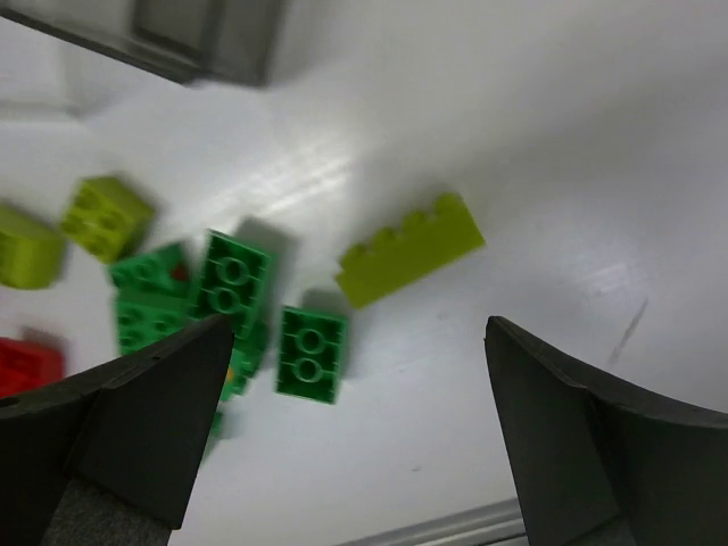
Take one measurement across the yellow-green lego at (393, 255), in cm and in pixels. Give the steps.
Real span ≈ 6.3 cm
Endpoints: (339, 284), (471, 215)
Span in pixels = √((471 − 339)² + (284 − 215)²) = 149 px
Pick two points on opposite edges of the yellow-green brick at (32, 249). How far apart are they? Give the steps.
Real span ≈ 3.8 cm
Endpoints: (32, 217), (32, 288)
Span in pixels = 288 − 217 = 71 px
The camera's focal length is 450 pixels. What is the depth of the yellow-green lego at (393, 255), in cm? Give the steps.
Depth = focal length × real span ÷ span in pixels = 450 × 6.3 ÷ 149 = 19.0 cm
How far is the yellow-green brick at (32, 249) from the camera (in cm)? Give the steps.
Depth = focal length × real span ÷ span in pixels = 450 × 3.8 ÷ 71 = 24.1 cm
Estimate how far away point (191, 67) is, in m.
0.144
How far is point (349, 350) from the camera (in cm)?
23.8
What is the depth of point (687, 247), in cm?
19.9
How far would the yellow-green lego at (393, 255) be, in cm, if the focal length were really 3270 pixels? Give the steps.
Depth = focal length × real span ÷ span in pixels = 3270 × 6.3 ÷ 149 = 138.3 cm
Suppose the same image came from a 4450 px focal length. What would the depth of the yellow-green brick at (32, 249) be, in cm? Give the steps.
Depth = focal length × real span ÷ span in pixels = 4450 × 3.8 ÷ 71 = 238.2 cm
